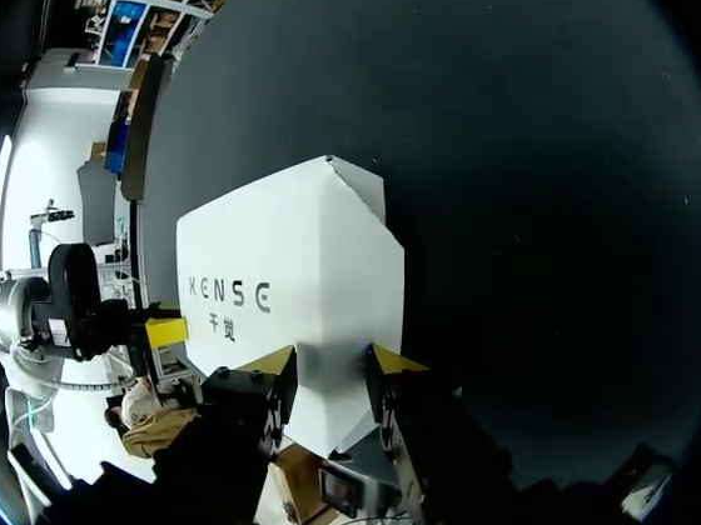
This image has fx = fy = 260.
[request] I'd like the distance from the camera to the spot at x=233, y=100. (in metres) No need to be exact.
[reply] 0.22
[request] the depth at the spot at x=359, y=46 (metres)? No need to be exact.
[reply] 0.13
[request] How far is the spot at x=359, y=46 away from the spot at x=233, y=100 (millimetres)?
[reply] 165
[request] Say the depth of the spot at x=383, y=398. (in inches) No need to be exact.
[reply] 3
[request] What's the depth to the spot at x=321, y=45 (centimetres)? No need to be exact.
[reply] 15
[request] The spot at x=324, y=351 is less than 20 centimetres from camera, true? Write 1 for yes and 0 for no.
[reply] 1
